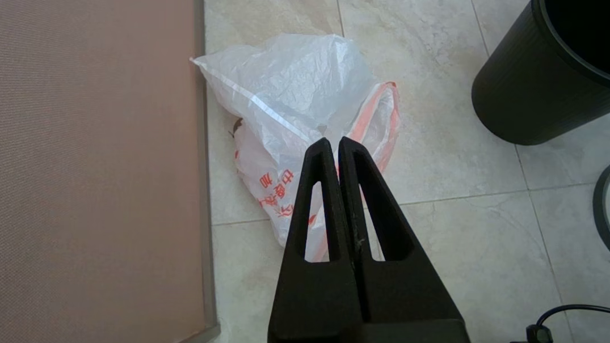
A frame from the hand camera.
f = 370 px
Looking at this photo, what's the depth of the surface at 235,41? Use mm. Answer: Roughly 796 millimeters.
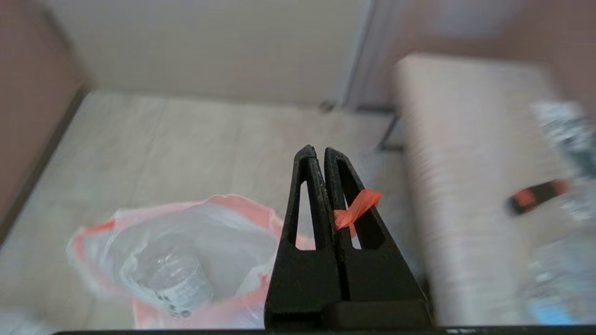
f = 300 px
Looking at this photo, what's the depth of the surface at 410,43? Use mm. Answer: Roughly 870 millimeters.
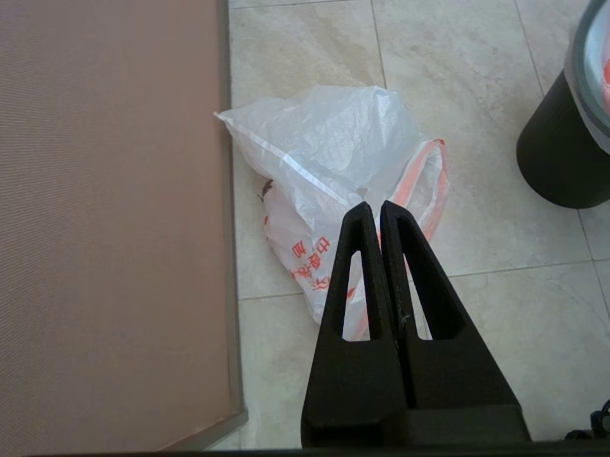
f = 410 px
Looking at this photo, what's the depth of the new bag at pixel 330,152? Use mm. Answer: Roughly 572 millimeters.
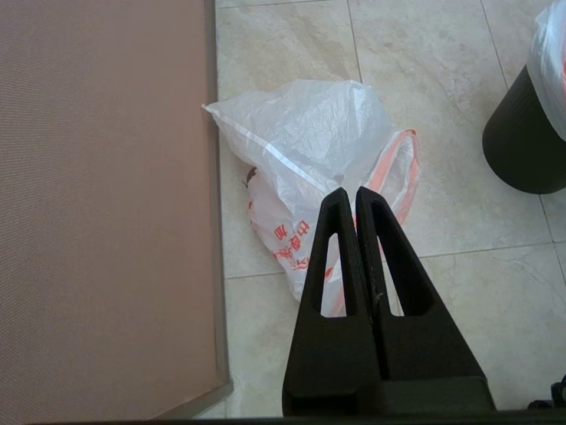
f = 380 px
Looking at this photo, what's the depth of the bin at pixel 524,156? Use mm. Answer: Roughly 623 millimeters.
